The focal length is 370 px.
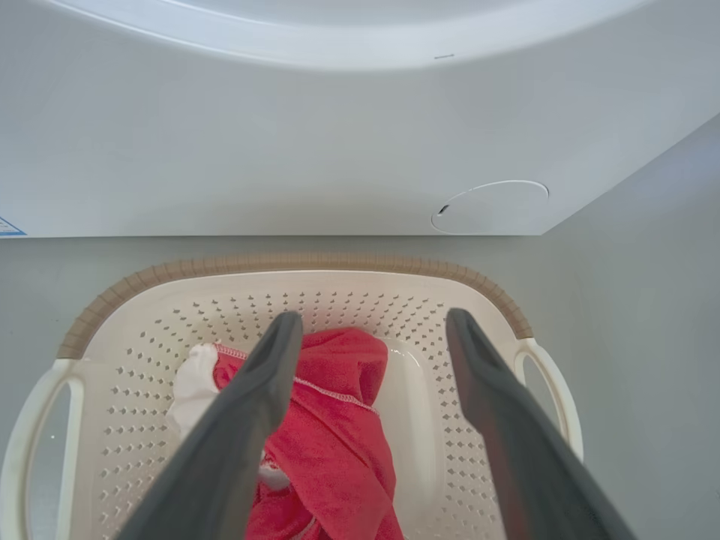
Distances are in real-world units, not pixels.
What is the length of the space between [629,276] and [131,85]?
56.3 cm

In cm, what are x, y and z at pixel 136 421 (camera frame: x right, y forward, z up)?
(-16.0, 26.5, -10.9)

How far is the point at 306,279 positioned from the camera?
0.234 meters

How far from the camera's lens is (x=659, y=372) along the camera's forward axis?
43.0 centimetres

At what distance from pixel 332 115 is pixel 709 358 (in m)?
0.570

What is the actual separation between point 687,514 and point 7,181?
691mm

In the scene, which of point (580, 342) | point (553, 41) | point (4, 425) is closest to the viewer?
point (553, 41)

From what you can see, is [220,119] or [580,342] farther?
[580,342]

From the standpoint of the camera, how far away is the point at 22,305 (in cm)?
31.5

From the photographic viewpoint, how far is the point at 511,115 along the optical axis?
216 millimetres

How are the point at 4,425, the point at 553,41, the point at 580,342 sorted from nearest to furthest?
the point at 553,41, the point at 4,425, the point at 580,342

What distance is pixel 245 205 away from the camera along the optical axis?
290mm

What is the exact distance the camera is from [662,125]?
0.235 metres

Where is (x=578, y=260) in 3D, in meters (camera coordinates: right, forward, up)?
(0.280, 0.460, 0.012)

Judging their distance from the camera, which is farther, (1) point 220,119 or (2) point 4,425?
(2) point 4,425

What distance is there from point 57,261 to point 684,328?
2.357 ft

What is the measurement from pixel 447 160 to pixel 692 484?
18.56 inches

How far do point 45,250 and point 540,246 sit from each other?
52.5cm

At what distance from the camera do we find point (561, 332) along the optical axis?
1.381 ft

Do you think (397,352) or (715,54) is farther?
(397,352)

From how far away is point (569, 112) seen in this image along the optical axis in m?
0.216

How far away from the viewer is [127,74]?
0.168 m

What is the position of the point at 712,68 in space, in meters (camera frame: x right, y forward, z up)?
(0.199, 0.188, 0.114)
